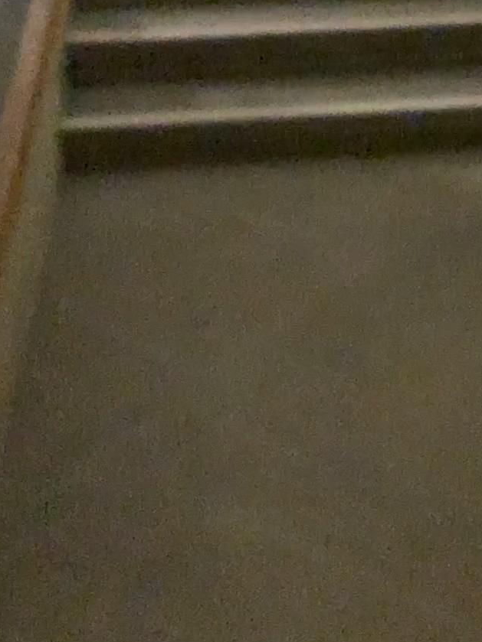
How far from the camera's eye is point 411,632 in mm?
2013

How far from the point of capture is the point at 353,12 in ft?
12.6

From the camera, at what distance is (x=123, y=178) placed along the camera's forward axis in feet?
11.3

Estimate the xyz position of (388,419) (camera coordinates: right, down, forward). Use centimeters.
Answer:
(29, 19, 248)

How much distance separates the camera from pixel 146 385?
263cm

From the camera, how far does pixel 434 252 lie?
3.03 meters

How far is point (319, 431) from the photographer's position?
2464mm

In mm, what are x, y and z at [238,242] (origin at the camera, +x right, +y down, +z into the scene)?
(-6, -198, 3130)

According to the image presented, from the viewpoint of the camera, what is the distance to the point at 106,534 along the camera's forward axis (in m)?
2.26

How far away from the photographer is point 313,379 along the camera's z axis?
103 inches

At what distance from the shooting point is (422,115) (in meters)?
3.55

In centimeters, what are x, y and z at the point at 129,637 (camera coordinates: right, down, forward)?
(-17, 50, 205)
